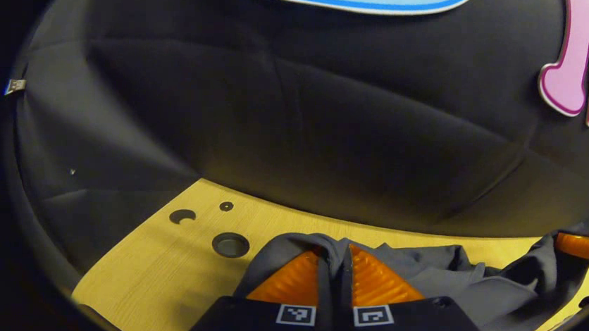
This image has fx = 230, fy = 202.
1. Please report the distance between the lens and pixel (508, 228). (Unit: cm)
27.6
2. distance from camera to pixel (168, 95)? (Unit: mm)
280
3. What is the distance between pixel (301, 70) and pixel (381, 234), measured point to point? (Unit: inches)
12.2
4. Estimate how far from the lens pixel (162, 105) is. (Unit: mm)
296
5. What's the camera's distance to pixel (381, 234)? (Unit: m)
0.344
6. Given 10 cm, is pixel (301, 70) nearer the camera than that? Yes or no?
No
